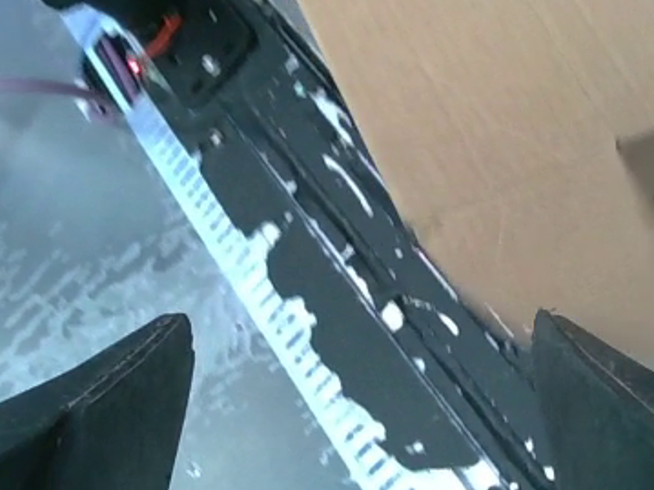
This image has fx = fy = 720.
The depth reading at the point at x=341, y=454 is 39.9 cm.
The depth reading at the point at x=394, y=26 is 18.7 cm.
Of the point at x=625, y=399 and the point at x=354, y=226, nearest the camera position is the point at x=625, y=399.
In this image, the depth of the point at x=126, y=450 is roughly 11.2 cm.
